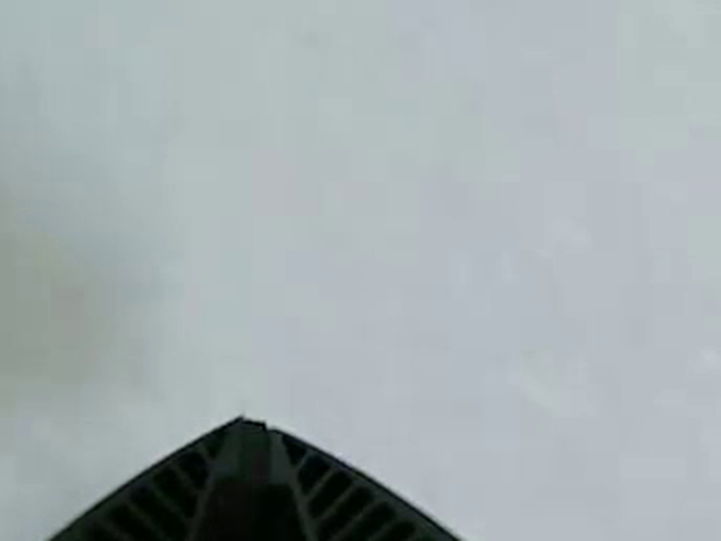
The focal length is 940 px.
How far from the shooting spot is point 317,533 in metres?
0.10

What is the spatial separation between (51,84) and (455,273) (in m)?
0.08

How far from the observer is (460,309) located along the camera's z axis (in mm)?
164

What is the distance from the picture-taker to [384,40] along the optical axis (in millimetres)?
159

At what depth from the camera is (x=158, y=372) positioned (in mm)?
165

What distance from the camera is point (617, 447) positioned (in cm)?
16.6

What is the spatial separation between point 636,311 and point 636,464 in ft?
0.09

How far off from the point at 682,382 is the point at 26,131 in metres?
0.12

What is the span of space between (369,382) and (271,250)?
2.9cm

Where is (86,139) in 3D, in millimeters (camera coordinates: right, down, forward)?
(-47, -22, 161)

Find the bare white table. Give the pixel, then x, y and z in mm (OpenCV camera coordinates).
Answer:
[485,126], at (21, -24, 161)

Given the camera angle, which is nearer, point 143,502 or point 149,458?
point 143,502

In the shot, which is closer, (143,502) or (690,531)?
(143,502)

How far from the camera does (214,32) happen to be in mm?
159

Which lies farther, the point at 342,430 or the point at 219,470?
the point at 342,430

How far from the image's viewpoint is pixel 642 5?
15.9 centimetres

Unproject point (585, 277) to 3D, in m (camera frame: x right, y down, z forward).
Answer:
(0.038, 0.001, 0.163)

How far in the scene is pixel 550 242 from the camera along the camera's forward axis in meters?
0.16
